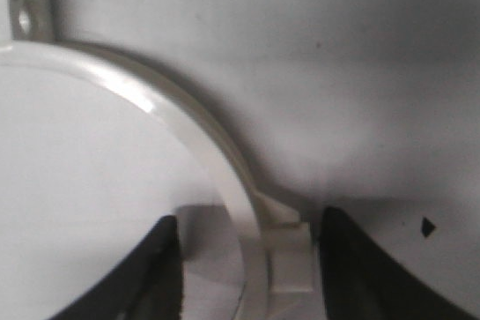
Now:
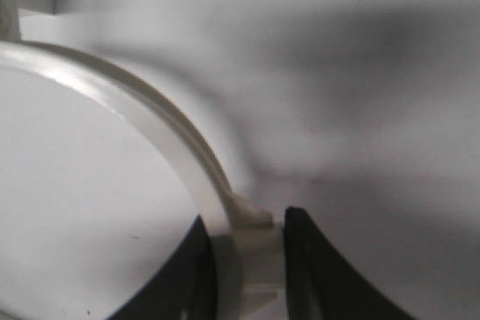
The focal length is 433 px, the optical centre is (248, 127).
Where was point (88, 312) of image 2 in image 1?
out of view
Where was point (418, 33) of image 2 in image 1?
out of view
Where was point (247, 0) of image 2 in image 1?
out of view
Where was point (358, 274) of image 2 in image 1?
on the gripper
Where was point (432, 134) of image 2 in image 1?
out of view
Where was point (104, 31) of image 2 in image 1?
out of view
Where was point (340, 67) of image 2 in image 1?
out of view
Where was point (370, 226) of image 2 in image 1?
out of view
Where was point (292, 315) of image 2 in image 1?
on the gripper
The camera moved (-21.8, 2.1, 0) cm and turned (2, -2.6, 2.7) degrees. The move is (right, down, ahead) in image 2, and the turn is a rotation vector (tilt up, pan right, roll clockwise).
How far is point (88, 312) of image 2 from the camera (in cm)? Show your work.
In image 1: out of view, so can't triangulate
Estimated depth ≈ 14.0 cm
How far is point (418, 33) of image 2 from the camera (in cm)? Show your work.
In image 1: out of view, so can't triangulate
Estimated depth ≈ 13.5 cm
